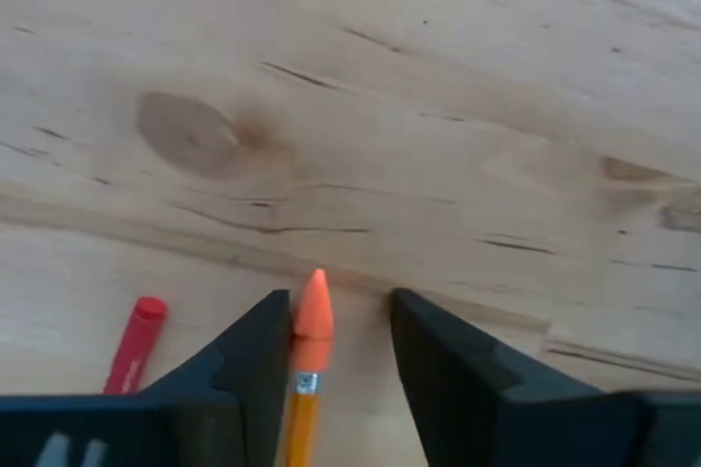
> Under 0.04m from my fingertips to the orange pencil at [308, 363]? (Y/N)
Y
